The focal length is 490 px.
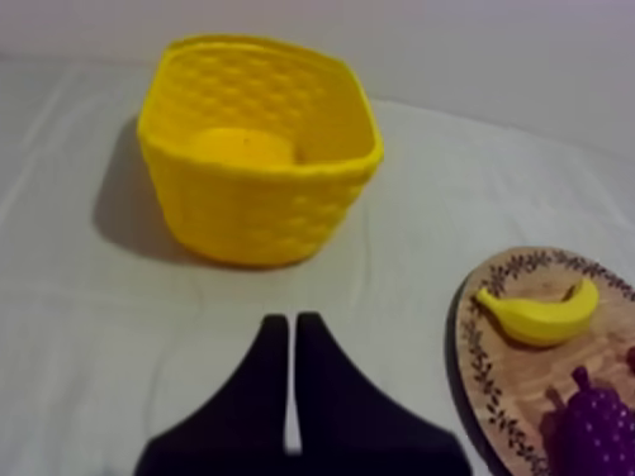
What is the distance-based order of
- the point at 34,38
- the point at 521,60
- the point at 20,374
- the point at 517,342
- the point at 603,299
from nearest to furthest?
the point at 20,374 → the point at 517,342 → the point at 603,299 → the point at 34,38 → the point at 521,60

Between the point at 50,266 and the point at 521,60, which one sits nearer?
the point at 50,266

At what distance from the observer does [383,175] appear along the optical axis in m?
0.57

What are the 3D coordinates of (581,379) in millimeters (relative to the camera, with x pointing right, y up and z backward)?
(221, -116, -353)

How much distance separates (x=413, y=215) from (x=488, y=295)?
0.14 metres

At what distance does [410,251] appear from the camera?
0.48 meters

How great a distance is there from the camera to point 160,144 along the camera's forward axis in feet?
1.06

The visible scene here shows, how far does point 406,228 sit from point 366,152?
14.4 centimetres

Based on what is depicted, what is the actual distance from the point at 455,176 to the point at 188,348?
41.0 cm

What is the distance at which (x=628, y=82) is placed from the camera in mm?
695

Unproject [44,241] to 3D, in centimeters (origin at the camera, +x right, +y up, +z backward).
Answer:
(-23.9, -0.2, -38.4)

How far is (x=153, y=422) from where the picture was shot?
0.963 feet

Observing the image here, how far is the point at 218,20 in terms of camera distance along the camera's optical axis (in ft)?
2.04

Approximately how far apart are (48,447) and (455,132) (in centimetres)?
65.0

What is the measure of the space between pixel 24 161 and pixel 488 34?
641 millimetres

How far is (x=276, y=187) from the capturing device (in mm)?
339

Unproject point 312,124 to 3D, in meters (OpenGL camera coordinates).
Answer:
(-0.005, 0.124, -0.527)

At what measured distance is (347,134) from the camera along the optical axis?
0.45 meters

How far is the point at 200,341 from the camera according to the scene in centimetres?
35.2

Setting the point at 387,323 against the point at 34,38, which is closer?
the point at 387,323

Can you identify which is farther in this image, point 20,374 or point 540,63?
point 540,63

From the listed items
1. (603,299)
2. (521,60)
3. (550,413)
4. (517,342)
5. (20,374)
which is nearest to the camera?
(20,374)

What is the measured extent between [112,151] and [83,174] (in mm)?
50
